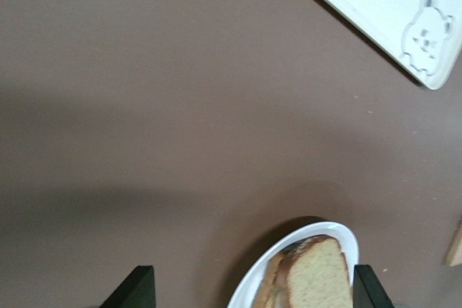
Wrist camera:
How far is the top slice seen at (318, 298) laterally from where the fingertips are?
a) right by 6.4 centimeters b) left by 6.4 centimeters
a
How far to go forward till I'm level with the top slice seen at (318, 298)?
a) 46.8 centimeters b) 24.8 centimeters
b
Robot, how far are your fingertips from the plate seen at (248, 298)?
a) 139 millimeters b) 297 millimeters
b
